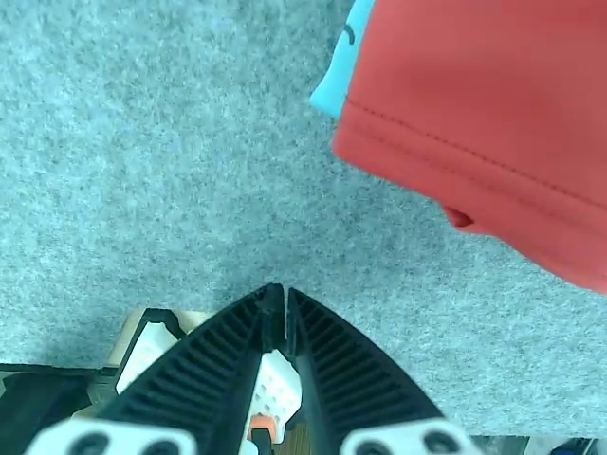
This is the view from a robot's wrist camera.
I'm trying to figure out if the surface at (238, 354) or the surface at (159, 305) is closer to the camera. Which?
=> The surface at (238, 354)
I'm trying to figure out if the surface at (274, 368) or the folded red shirt located at (483, 123) is closer to the camera. Which?
=> The folded red shirt located at (483, 123)
I'm trying to figure out if the surface at (417, 218) or the surface at (158, 44) is closer to the camera. Which?
=> The surface at (158, 44)
